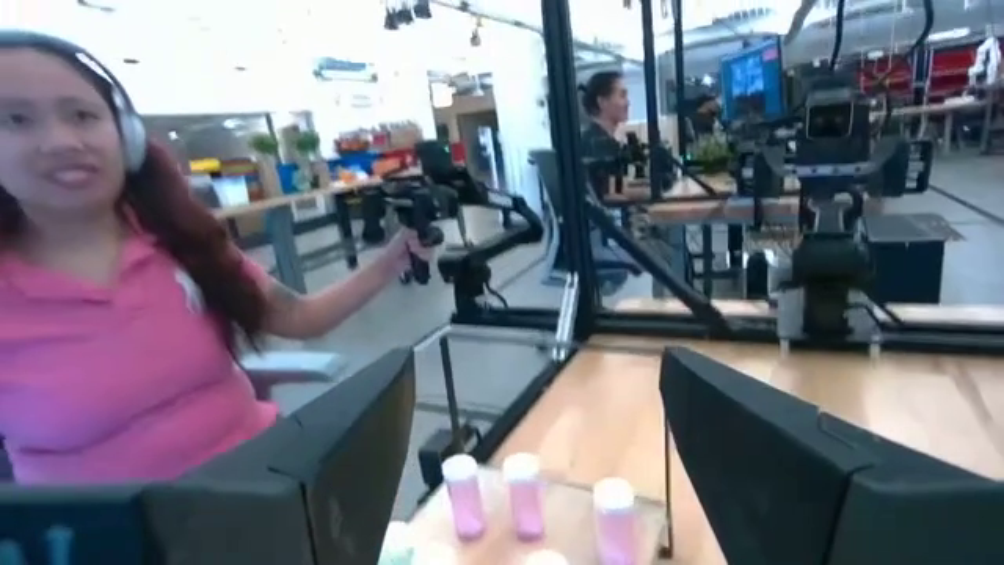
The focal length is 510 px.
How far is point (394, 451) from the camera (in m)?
0.087
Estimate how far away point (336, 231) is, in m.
3.987
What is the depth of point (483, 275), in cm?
102.2
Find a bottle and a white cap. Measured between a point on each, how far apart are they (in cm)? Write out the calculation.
Bottle: at (521, 465), depth ≈ 39.1 cm
White cap: at (612, 492), depth ≈ 35.2 cm
Gap in the image plane ≈ 6.2 cm
Depth gap = 39.1 - 35.2 = 3.9 cm
Total distance = sqrt(gap in the image plane^2 + depth gap^2) = sqrt(6.2^2 + 3.9^2) = 7.3 cm
